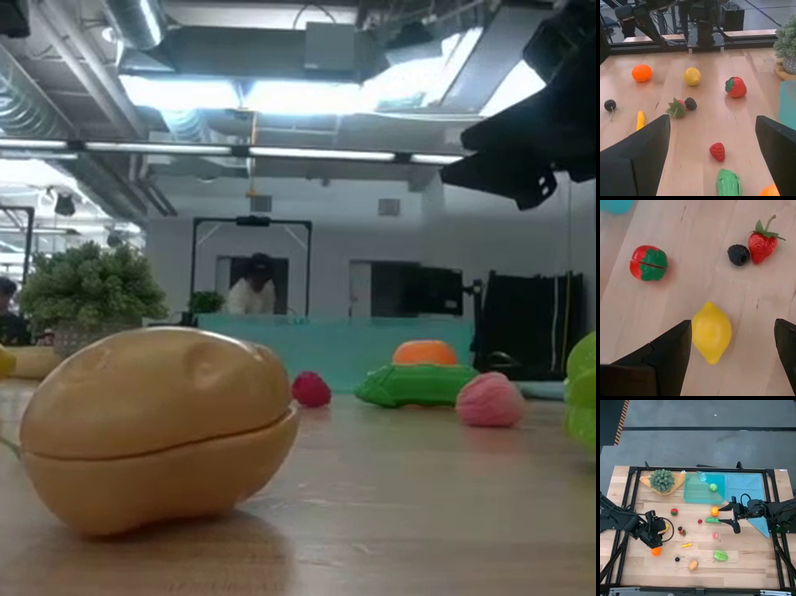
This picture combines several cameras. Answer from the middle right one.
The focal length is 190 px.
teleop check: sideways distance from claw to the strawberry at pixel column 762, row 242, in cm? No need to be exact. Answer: Right 4 cm
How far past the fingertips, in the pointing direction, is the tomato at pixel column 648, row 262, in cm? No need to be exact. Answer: 11 cm
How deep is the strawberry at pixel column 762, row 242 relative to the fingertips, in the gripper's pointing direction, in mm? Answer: 112 mm
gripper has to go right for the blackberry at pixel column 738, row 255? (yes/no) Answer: Yes
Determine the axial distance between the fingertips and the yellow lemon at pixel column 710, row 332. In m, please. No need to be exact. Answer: 0.06 m
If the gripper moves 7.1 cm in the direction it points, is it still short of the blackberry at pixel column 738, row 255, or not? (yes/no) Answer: Yes
